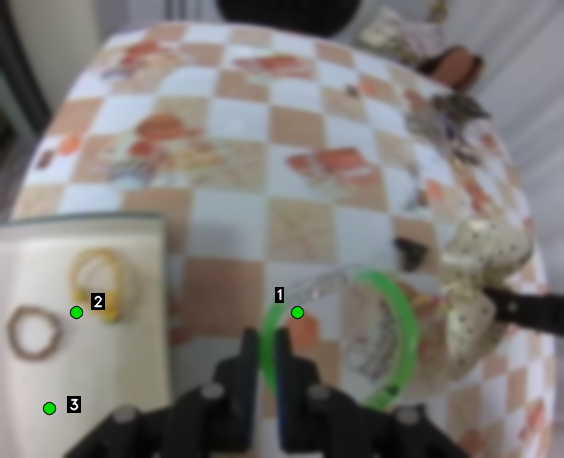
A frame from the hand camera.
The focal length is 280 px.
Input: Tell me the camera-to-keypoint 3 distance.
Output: 13.1cm from the camera.
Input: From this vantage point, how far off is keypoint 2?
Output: Approximately 17.3cm.
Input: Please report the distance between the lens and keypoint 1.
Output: It's roughly 22.2cm from the lens.
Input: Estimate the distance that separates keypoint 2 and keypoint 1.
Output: Approximately 18.1cm.
